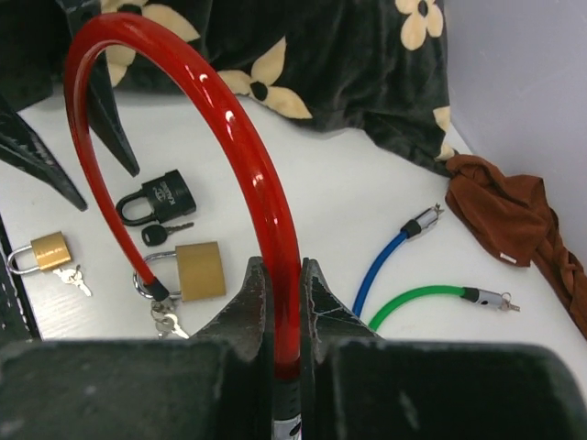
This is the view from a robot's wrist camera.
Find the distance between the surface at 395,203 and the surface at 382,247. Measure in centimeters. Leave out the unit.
8.1
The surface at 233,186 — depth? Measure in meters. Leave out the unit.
0.536
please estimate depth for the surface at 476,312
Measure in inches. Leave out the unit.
22.5
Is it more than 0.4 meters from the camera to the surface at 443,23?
Yes.
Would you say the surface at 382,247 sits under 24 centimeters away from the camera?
No.
